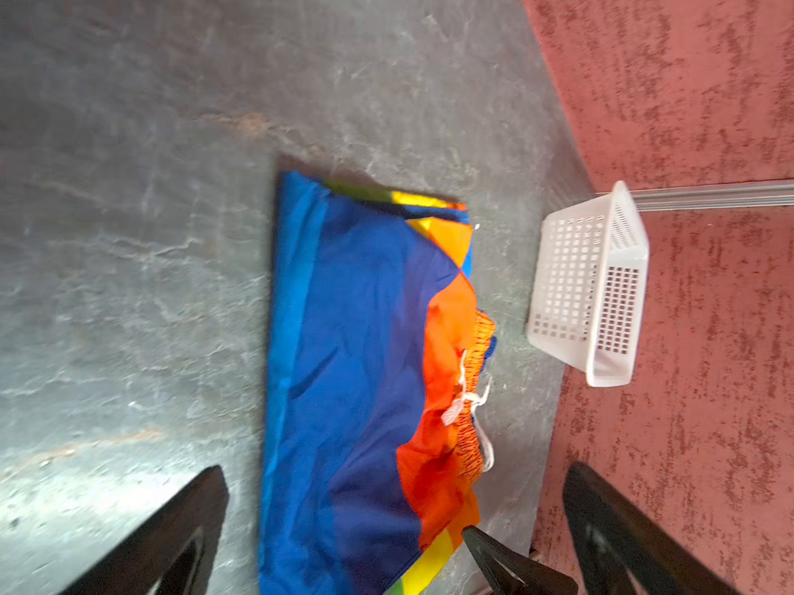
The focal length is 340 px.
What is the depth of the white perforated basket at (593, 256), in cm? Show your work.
True size ≈ 22.2 cm
Opposite edges: (577, 367), (603, 195)
Size in pixels = √((603 − 577)² + (367 − 195)²) = 174 px
Depth = focal length × true size ÷ size in pixels = 340 × 22.2 ÷ 174 = 43.4 cm
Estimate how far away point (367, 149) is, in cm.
27.3
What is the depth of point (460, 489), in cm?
34.1
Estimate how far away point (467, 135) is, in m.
0.375
